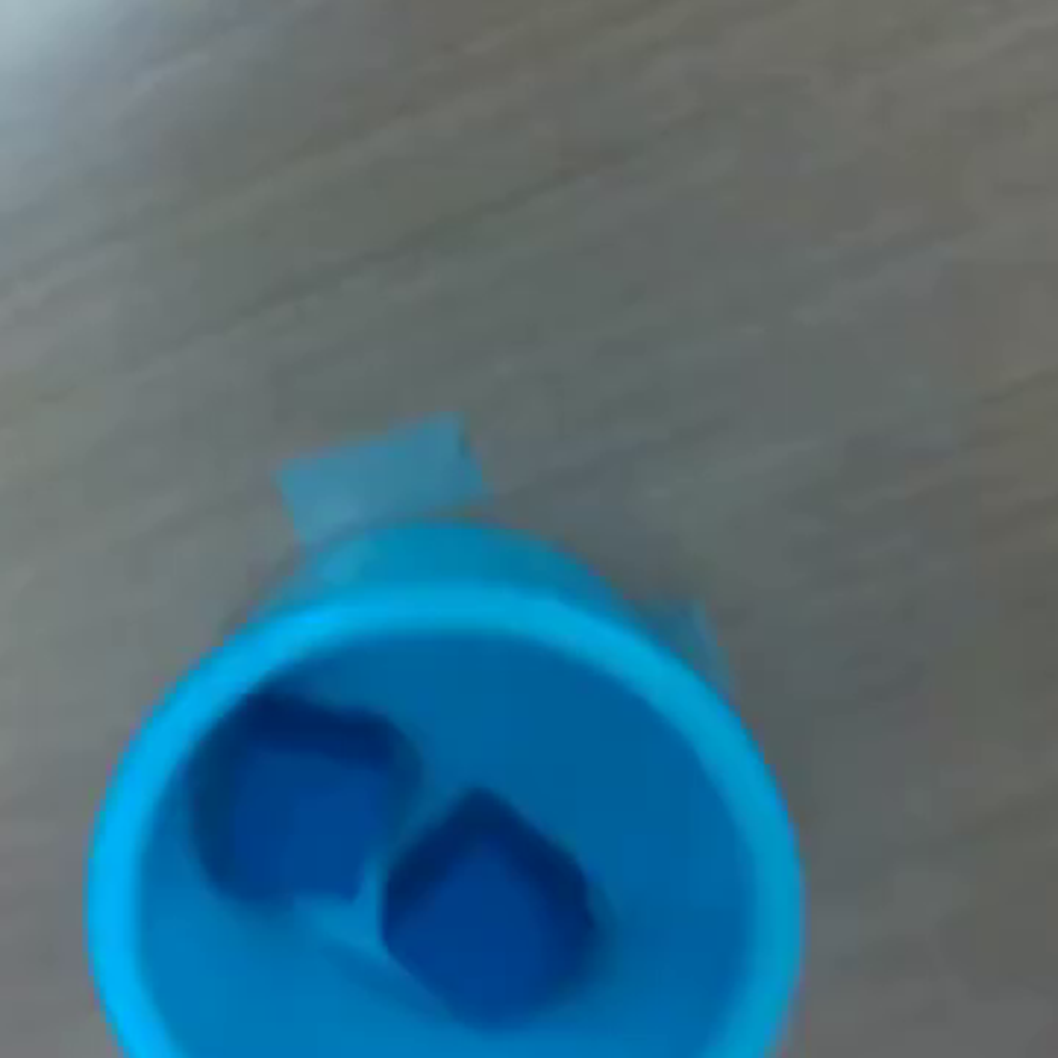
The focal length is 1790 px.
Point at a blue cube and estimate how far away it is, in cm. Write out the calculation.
Location: (489, 918)
Endpoints: (415, 841), (563, 989)
Size in pixels = sqrt((563 - 415)^2 + (989 - 841)^2) = 209 px
Physical size: about 3.5 cm
Distance = focal length * physical size / size in pixels = 1790 * 3.5 / 209 = 30.0 cm
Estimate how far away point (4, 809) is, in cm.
32.9
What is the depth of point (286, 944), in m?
0.312
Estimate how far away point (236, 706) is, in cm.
30.4
